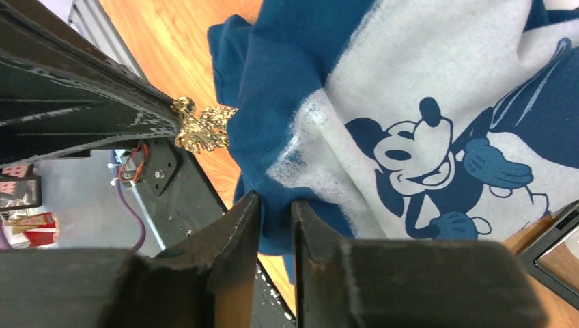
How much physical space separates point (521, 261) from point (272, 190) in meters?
0.148

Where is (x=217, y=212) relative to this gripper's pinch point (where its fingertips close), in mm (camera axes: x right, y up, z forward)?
(-70, -37, 172)

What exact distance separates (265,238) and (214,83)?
0.206m

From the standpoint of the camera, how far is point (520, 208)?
0.136m

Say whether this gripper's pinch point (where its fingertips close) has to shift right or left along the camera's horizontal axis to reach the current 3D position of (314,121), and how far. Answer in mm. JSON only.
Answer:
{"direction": "right", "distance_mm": 19}

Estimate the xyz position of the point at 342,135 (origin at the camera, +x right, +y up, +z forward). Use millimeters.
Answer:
(26, 12, 137)

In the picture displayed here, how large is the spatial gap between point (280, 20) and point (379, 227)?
0.131 m

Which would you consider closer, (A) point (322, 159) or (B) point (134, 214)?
(A) point (322, 159)

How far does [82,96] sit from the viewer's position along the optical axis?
11.9 cm

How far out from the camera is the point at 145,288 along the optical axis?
0.045 metres

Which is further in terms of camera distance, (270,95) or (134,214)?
(134,214)

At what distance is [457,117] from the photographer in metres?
0.144

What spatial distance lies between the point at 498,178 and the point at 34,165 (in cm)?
87.7

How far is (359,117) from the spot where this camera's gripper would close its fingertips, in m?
0.066

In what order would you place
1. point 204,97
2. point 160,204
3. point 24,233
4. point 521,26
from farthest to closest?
point 24,233
point 160,204
point 204,97
point 521,26

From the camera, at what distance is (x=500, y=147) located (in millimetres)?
145

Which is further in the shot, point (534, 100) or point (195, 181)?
point (195, 181)

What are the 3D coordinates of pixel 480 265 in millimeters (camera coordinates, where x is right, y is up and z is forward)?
(22, -12, 33)

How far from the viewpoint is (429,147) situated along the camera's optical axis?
15.2 centimetres

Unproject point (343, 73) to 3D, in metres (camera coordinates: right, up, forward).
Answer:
(0.031, 0.048, 0.160)

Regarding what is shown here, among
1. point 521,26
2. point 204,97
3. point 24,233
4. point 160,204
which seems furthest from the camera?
point 24,233

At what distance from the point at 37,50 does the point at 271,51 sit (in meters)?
0.107

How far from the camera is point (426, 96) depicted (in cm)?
14.7

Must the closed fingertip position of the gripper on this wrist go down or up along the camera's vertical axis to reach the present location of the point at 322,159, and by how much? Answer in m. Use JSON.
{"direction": "up", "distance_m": 0.019}

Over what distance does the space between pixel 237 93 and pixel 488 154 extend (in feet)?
0.677

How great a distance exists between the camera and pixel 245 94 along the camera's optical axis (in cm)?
15.0

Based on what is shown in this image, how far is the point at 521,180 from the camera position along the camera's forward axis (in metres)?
0.139
